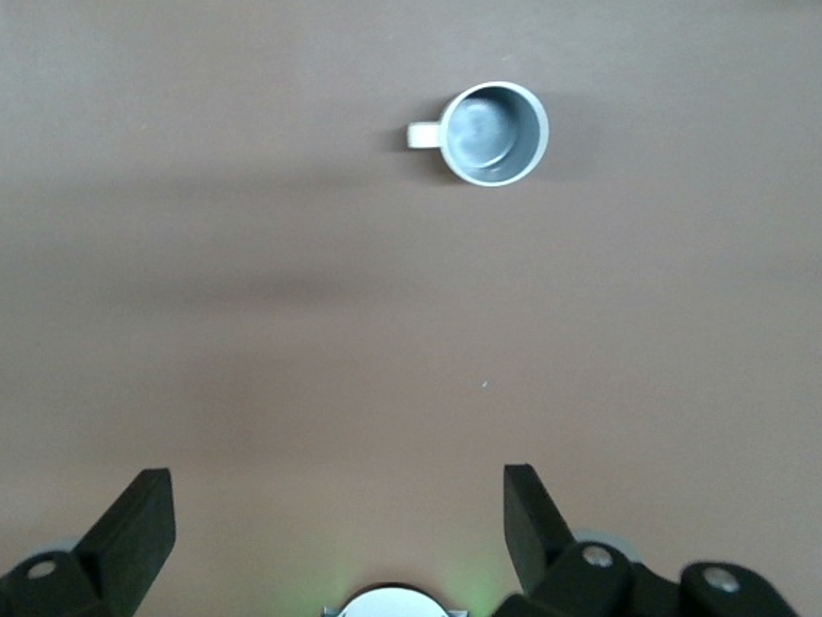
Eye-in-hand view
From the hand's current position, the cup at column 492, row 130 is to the right.
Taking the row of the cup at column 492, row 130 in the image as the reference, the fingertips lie below it.
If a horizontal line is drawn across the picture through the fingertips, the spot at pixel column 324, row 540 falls below it.
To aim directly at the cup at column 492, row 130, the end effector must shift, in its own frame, up.
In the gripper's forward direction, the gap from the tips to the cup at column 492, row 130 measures 0.39 metres.
